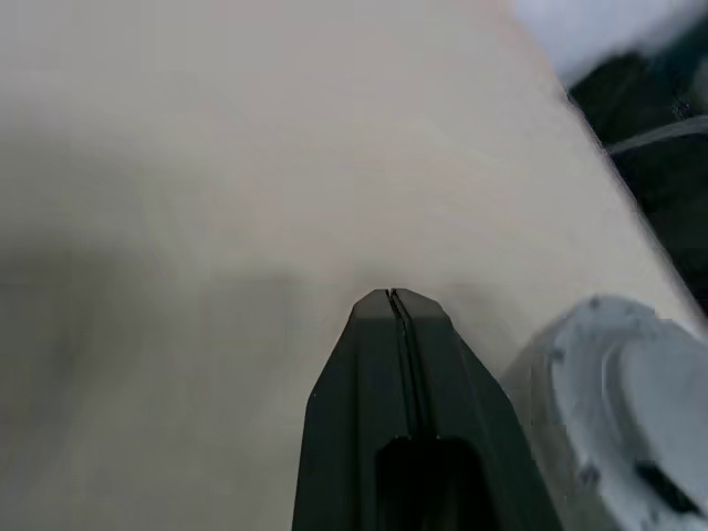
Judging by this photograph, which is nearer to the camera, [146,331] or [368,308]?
[368,308]

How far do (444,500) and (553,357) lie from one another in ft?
0.223

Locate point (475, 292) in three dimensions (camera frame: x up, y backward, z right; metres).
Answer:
(-0.012, -0.202, 0.056)

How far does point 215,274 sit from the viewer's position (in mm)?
133

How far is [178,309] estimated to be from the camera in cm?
12.1

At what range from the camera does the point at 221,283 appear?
133mm

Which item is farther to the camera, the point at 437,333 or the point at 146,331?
the point at 146,331

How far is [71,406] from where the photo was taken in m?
0.095

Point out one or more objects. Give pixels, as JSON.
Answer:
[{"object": "lid", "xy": [652, 409]}]

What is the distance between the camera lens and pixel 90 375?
0.327 ft

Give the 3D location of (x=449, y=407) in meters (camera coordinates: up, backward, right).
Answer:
(-0.020, -0.060, 0.013)

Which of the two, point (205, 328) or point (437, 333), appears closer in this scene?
point (437, 333)

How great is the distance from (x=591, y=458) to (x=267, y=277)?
0.103 meters

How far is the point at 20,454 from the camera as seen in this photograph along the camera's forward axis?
0.282 ft

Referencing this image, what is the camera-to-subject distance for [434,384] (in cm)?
6.3

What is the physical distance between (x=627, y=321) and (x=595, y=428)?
47 millimetres

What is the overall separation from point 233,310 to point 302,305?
0.083 ft

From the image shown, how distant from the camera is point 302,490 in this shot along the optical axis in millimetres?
55
